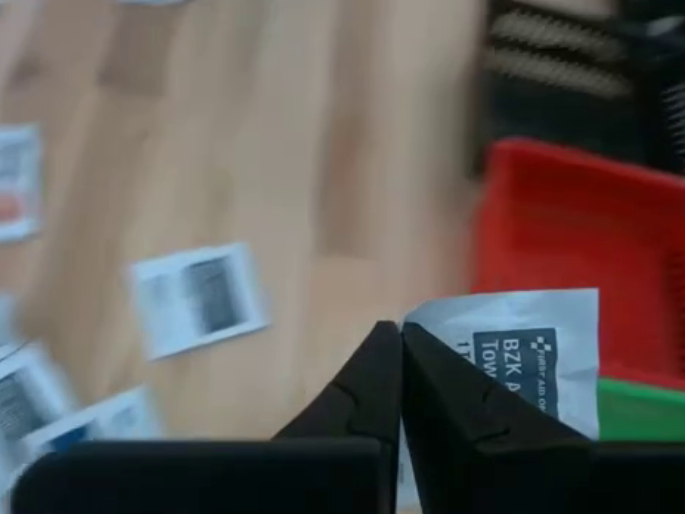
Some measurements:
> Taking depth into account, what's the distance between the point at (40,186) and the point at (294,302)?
14.3 cm
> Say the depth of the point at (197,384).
22.9 cm
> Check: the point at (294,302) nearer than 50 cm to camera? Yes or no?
Yes
